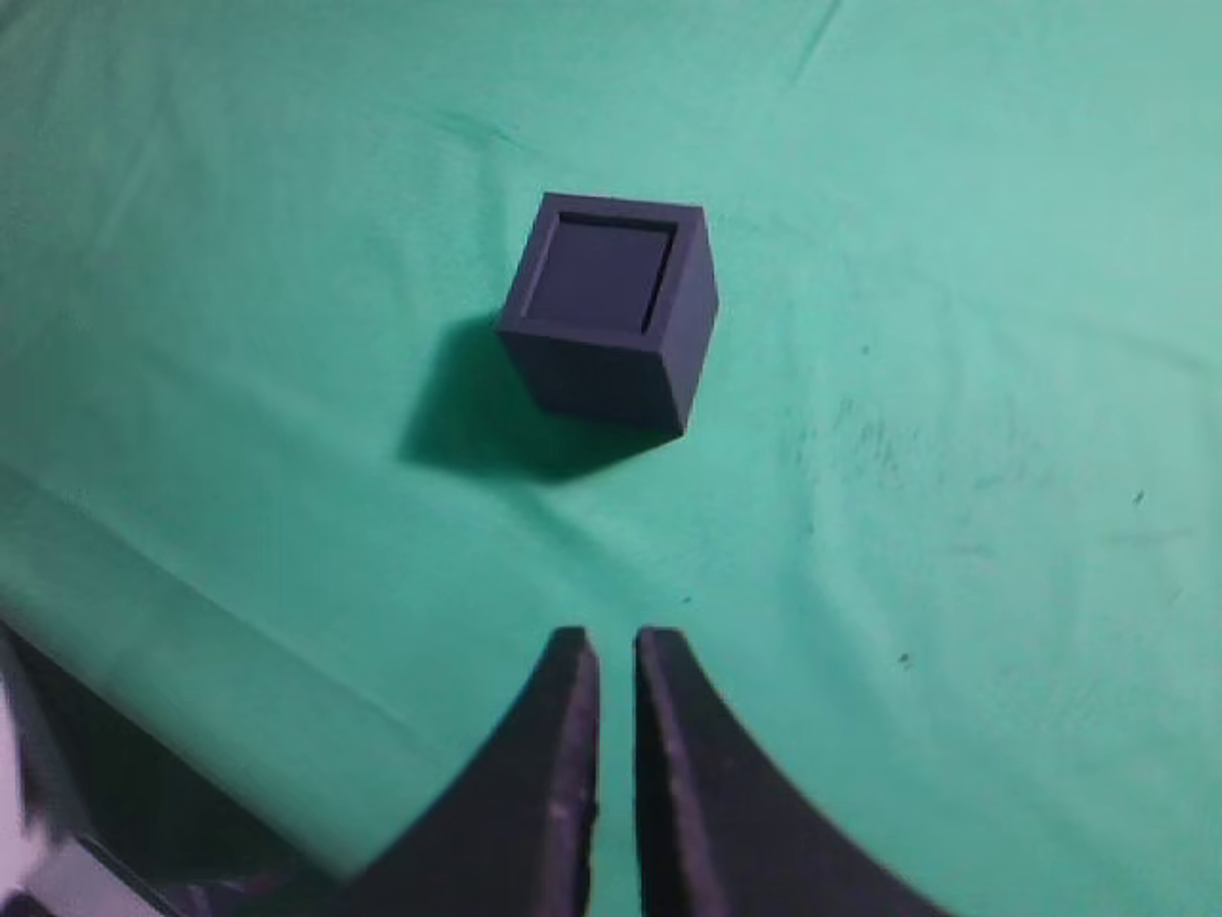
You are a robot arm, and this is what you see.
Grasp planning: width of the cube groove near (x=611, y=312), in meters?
About 0.057 m.
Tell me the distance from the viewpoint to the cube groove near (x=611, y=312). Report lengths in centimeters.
Looks like 42.5 cm.
